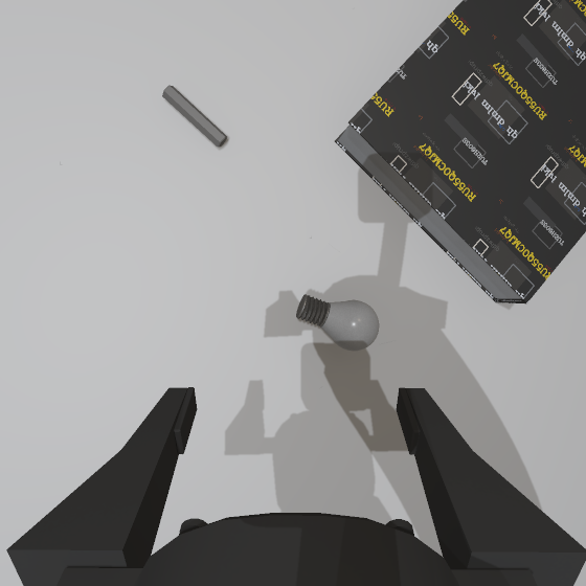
Operator: What's the distance to the bulb located at column 342, row 321 from the camera position? (Unit: centimeters)
Robot: Maybe 26.7 centimetres.
Operator: what is distance of the book located at column 488, row 139 to the camera
(Unit: centimeters)
Robot: Estimated at 27.8 centimetres.
Operator: Give me the depth of the spot at column 454, row 208. (Unit: centimeters)
Robot: I'd say 27.4 centimetres.
